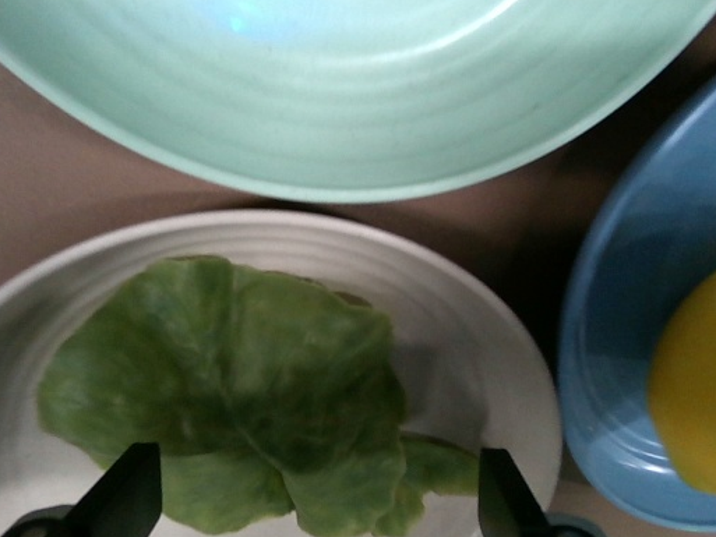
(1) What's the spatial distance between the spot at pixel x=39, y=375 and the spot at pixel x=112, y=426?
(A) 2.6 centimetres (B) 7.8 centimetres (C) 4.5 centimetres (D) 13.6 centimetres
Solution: A
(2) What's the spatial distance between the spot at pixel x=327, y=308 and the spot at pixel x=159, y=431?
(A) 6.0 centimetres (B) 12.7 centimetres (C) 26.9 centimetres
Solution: A
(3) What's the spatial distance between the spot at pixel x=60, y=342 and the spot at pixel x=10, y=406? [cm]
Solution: 2.7 centimetres
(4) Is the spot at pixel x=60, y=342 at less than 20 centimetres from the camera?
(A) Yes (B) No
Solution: A
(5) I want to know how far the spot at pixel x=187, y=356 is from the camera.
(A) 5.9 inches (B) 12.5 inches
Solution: A
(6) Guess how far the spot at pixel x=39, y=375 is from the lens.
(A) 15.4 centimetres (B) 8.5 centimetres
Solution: A
